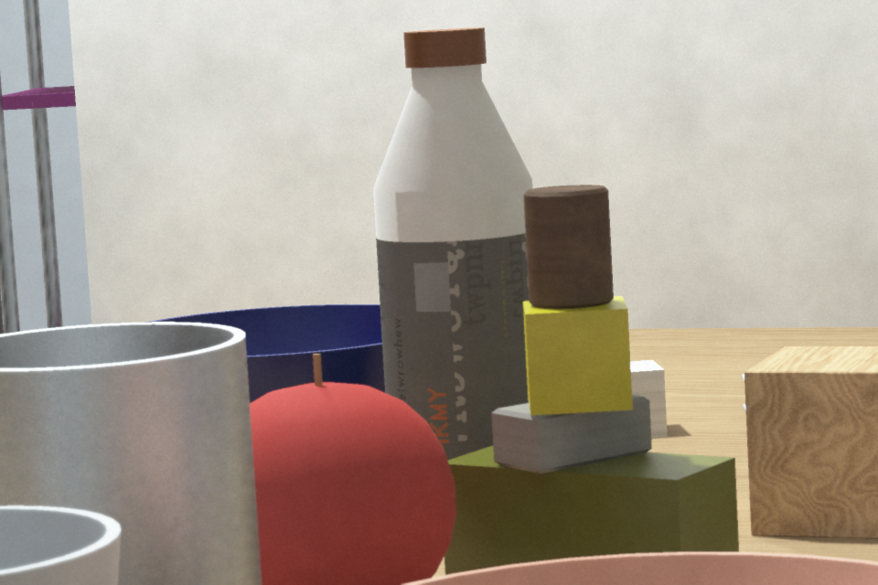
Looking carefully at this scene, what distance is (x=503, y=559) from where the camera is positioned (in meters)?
0.894

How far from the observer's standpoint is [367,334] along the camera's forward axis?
1153mm

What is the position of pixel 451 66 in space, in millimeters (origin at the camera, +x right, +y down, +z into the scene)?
(4, -82, 953)

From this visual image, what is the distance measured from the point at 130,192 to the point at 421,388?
671 millimetres

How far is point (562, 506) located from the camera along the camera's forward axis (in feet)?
2.880

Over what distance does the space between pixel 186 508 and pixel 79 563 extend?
0.147 meters

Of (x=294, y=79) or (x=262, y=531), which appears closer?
(x=262, y=531)

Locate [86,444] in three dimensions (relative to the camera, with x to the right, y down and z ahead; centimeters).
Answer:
(-9.2, 4.0, 68.8)

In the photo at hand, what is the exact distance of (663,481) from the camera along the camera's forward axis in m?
0.854

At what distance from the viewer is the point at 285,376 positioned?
1016 millimetres

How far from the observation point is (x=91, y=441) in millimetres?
688

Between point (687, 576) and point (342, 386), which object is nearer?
point (687, 576)

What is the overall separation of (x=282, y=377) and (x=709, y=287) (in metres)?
0.512

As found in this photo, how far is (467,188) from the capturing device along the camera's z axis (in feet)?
3.098

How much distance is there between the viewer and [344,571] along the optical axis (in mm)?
814

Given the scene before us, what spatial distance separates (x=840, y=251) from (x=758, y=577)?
77.5cm

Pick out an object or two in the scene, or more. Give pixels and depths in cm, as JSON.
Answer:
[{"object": "cube", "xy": [578, 358], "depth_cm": 87.0}, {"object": "block", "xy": [591, 509], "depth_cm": 87.2}]
